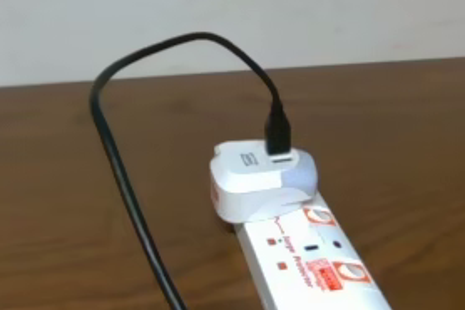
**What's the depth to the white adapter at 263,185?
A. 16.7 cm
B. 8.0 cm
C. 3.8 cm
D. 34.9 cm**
D. 34.9 cm

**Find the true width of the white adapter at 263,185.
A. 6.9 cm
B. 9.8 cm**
A. 6.9 cm

